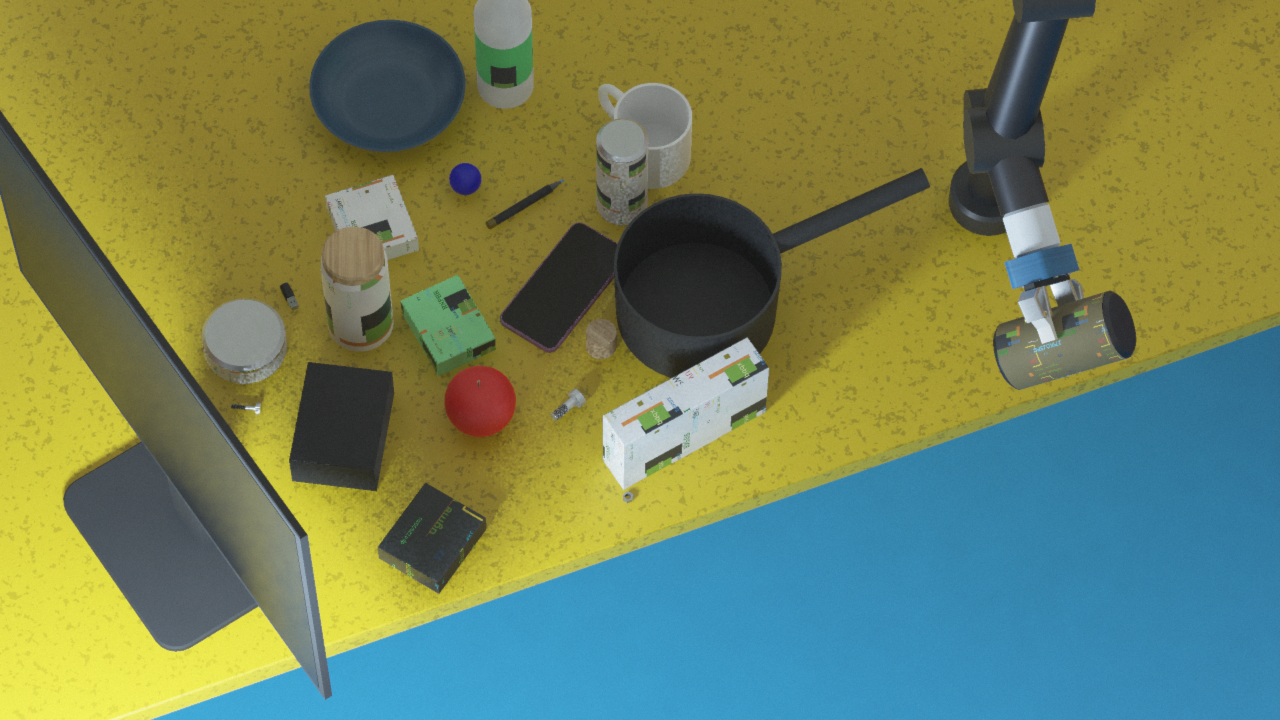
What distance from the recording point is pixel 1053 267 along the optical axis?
3.697 m

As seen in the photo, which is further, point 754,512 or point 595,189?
point 754,512

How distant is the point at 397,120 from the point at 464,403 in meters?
0.381

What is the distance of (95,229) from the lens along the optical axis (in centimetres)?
410.4

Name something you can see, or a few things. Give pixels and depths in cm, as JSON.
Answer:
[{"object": "can", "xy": [1075, 346], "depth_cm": 369.3}, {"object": "plug", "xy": [289, 295], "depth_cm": 405.5}]

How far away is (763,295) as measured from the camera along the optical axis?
4.068 metres

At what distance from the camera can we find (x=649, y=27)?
4228mm

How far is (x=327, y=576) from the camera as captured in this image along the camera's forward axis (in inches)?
154.17

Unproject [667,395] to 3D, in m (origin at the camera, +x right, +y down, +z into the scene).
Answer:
(0.027, 0.035, 3.905)

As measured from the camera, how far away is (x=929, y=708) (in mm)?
4539

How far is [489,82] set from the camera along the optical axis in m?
4.141

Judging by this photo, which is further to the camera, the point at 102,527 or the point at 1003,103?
the point at 102,527

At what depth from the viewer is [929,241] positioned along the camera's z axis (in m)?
4.104

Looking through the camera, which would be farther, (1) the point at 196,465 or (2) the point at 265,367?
(2) the point at 265,367

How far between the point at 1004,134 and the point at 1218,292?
0.475m

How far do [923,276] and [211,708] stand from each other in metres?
1.028

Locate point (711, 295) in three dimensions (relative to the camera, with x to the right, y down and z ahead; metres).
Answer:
(0.074, -0.067, 4.067)

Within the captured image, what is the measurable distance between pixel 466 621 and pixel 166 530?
725mm
